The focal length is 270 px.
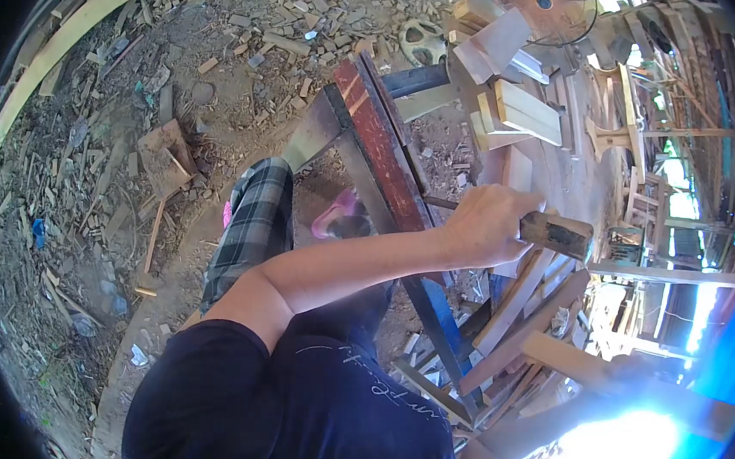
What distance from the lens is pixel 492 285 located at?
51.6cm

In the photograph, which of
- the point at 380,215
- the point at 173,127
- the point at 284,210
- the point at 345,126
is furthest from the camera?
the point at 173,127

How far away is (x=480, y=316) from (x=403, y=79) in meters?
0.526

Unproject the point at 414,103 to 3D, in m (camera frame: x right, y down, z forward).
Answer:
(0.161, -0.442, 0.844)

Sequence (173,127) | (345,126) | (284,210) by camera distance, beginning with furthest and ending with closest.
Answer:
(173,127) → (284,210) → (345,126)

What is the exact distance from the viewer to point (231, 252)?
1.463ft

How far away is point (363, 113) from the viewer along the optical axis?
1.105ft

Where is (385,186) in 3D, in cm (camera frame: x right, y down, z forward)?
(2.6, -6.3, 38.4)

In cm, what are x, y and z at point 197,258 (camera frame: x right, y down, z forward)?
(-62.8, 11.1, 82.9)

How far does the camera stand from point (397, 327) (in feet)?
3.983

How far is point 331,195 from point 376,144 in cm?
69.9

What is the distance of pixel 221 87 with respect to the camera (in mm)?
825

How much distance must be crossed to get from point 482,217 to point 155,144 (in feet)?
3.499

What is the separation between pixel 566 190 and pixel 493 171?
2.179 meters

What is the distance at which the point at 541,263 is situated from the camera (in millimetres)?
575

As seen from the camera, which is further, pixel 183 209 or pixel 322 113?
pixel 183 209

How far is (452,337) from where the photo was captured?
0.493 meters

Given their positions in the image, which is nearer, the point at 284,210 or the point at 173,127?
the point at 284,210

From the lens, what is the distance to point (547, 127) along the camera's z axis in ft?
1.631

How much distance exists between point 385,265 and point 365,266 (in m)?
0.020

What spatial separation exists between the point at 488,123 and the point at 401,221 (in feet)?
0.857

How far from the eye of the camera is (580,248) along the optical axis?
0.165m

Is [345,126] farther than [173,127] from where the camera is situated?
No
